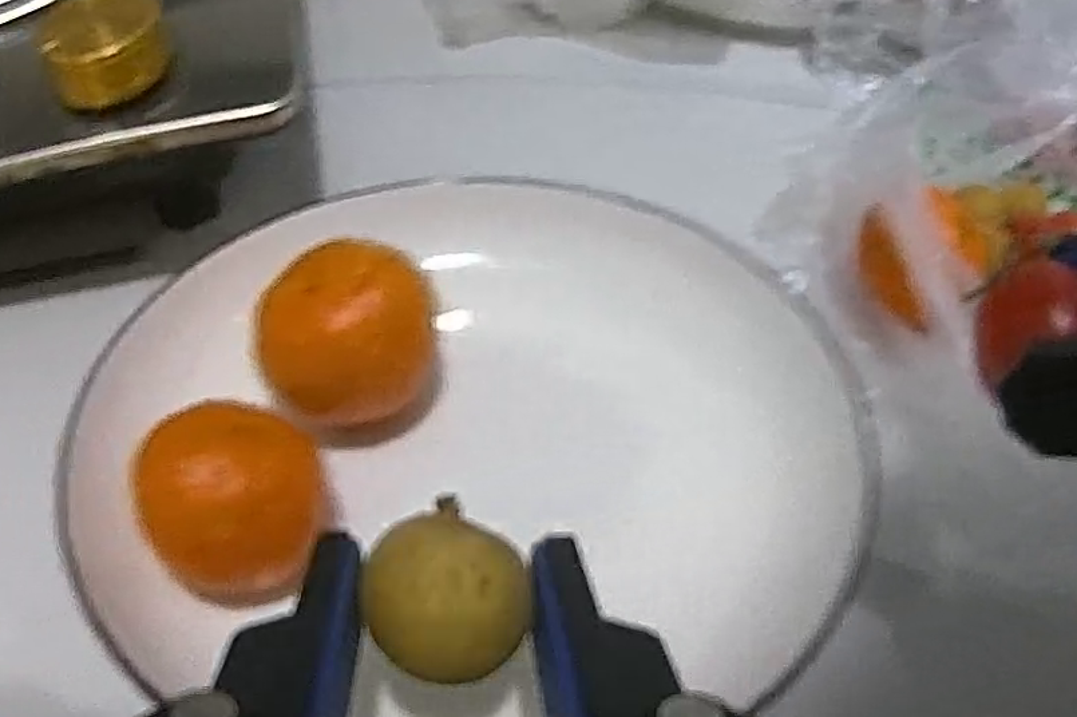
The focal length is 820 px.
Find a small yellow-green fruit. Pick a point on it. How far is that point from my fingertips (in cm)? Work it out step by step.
Where the fingertips would meet: at (437, 570), depth ≈ 13.1 cm
Small yellow-green fruit: at (446, 591), depth ≈ 10.7 cm
Ahead = object depth − fingertip depth = 10.7 − 13.1 = -2.4 cm
Right of the fingertips ≈ 0.1 cm
Down from the fingertips ≈ -0.3 cm
Straight-line distance = √(ahead² + right² + down²) = √((-2.4)² + 0.1² + (-0.3)²) = 2.4 cm
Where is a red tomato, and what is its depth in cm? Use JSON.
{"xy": [1033, 316], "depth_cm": 10.3}
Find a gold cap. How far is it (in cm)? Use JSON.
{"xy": [99, 44], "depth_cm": 20.2}
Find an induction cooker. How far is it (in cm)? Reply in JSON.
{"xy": [20, 123], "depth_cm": 22.0}
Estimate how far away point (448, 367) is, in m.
0.216
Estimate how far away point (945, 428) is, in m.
0.189
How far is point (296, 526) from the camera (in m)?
0.154
